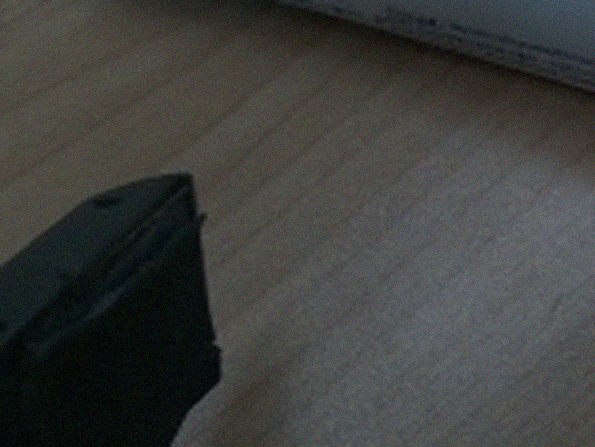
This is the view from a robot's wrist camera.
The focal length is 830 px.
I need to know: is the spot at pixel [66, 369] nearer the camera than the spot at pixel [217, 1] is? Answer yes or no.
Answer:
yes
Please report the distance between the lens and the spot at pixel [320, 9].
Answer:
It's 13.7 cm away.
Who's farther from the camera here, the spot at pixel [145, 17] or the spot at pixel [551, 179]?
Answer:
The spot at pixel [145, 17], it's more distant.
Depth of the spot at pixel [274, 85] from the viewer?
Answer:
Depth: 14.3 cm.
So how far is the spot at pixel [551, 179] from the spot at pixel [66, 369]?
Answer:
About 8.2 cm.
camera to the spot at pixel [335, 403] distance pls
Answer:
11.8 cm.
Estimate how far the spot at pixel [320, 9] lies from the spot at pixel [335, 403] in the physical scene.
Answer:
approx 6.3 cm
